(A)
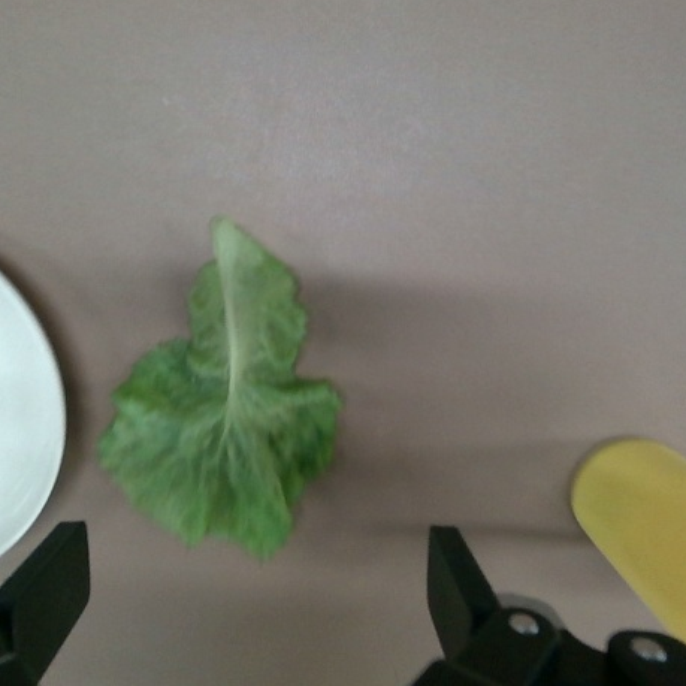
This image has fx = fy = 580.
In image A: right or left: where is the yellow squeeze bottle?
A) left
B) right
B)

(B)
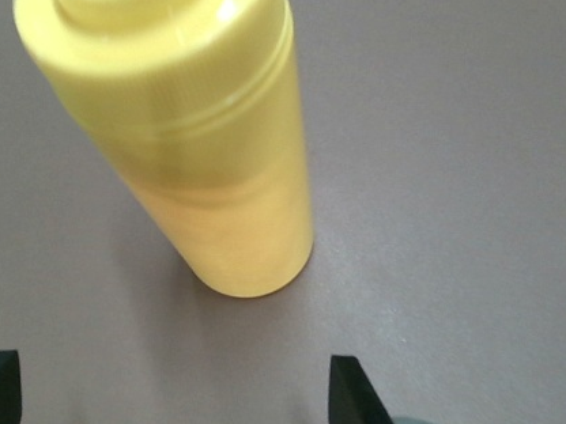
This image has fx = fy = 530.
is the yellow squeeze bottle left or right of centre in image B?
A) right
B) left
B)

